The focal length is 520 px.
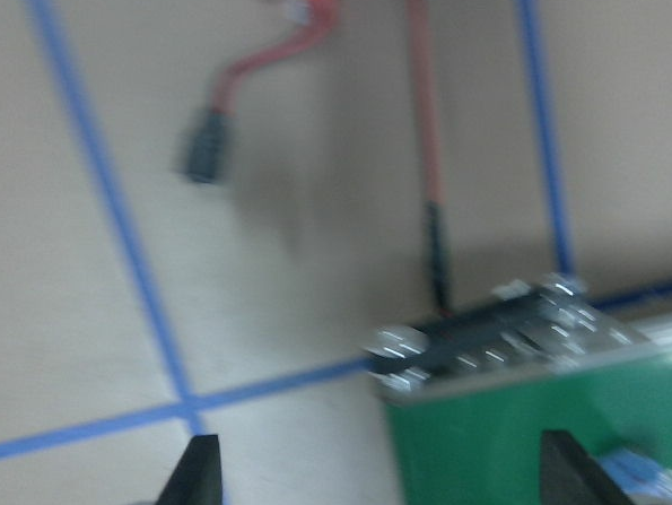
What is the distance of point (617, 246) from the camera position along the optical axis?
1.009 ft

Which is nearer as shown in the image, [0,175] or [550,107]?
[0,175]

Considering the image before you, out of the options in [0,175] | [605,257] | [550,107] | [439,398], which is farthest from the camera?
[605,257]

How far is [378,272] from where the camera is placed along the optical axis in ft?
0.958

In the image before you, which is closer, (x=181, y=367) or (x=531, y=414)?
(x=531, y=414)

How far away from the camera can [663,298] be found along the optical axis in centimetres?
31.9

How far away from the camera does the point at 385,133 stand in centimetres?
27.7

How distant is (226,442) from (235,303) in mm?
86

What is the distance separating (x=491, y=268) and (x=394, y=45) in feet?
0.435

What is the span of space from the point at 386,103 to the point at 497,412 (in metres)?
0.162

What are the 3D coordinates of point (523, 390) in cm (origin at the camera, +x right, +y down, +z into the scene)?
(8.6, 6.3, 24.0)

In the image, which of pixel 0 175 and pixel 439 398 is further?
pixel 0 175

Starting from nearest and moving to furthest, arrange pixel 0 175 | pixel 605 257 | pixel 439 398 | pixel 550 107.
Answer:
pixel 439 398
pixel 0 175
pixel 550 107
pixel 605 257

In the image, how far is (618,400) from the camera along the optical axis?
247 mm

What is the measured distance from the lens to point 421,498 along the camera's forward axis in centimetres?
24.6

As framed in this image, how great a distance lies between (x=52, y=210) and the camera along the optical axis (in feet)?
0.869

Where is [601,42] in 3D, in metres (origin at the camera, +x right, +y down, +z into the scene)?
(0.142, -0.112, 0.280)

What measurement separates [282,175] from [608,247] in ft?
0.636

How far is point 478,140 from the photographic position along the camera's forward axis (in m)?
0.284

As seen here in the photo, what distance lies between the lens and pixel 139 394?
0.963ft

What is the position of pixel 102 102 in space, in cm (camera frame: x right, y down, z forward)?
(-11.4, -7.3, 25.6)

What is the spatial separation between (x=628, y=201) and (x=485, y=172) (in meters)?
0.089

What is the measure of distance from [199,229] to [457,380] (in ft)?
0.493
